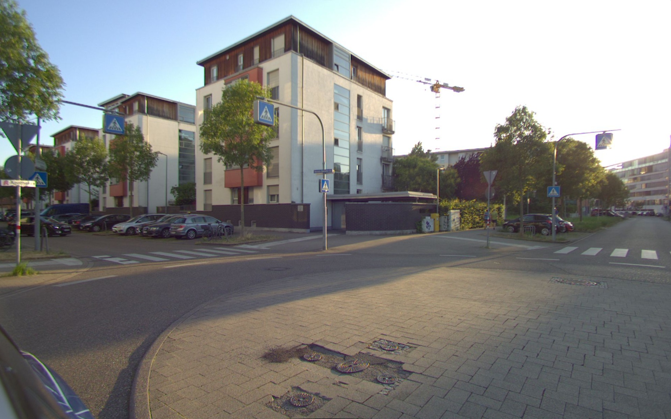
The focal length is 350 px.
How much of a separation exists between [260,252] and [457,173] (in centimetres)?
2577

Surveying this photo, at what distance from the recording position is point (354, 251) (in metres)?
15.9

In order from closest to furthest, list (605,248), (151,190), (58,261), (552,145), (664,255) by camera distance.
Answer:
(58,261)
(664,255)
(605,248)
(552,145)
(151,190)

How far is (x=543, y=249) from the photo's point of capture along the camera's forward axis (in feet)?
57.3

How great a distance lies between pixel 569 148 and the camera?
31.1 m

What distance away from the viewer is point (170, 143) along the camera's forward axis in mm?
43189

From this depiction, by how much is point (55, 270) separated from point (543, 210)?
77.0 meters

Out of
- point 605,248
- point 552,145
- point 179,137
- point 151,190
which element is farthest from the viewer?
point 179,137

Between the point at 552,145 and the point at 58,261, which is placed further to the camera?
the point at 552,145

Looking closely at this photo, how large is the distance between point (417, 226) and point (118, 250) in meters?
17.1

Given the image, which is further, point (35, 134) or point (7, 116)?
point (7, 116)

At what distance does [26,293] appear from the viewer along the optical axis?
23.7ft

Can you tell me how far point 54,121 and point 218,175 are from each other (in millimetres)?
18131

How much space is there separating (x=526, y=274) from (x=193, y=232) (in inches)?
723

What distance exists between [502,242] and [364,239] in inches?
300

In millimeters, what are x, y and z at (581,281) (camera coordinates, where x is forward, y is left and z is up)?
(8458, -6096, -1735)

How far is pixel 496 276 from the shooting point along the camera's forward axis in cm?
941

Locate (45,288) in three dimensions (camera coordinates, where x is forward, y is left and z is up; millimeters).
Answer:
(7694, 6271, -1713)

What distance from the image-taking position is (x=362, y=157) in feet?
103

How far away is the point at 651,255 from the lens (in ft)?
48.0

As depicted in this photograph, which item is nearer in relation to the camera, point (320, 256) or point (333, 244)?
point (320, 256)

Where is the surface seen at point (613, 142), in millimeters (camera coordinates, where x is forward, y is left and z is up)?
(18507, -15058, 3401)

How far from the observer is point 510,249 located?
1709cm
